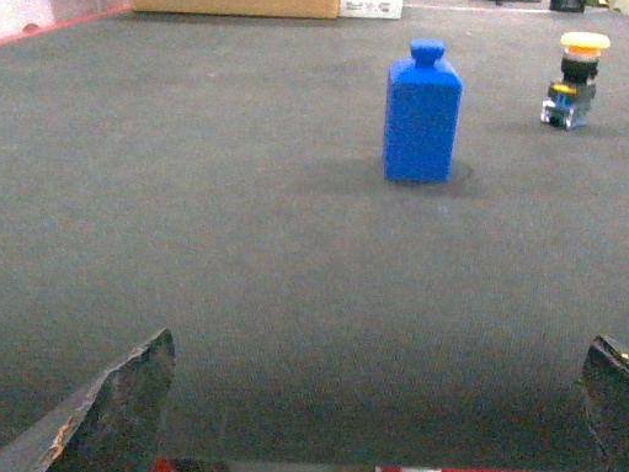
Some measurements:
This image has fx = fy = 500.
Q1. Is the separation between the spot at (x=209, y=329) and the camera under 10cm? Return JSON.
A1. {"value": false}

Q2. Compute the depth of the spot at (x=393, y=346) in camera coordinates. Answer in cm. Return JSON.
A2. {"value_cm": 22.5}

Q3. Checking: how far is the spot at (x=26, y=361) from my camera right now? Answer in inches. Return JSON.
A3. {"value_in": 8.9}

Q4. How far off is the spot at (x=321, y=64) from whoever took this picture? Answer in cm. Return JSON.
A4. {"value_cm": 70.0}

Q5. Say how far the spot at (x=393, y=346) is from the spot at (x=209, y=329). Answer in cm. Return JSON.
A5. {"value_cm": 8.5}

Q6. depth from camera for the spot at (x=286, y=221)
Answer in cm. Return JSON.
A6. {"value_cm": 30.9}

